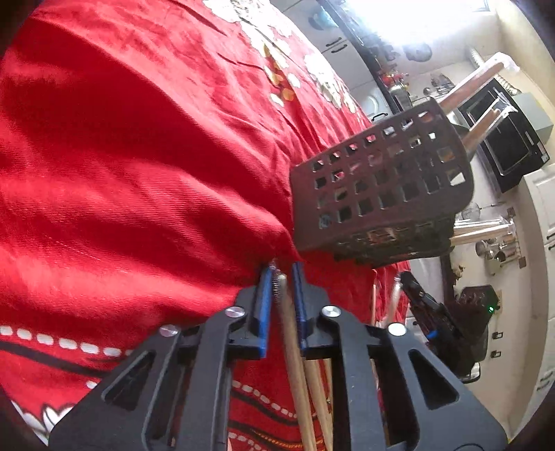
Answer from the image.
In this photo, of pixel <399, 331> and pixel <263, 186>, the more distant one is pixel <263, 186>.
In this photo, of pixel <265, 233> and pixel <247, 45>, the more distant one is pixel <247, 45>.
In this photo, of pixel <352, 164> and pixel <413, 77>, the more distant one is pixel <413, 77>.
Along the camera's viewing axis, pixel <282, 279> is 11.1 cm out.
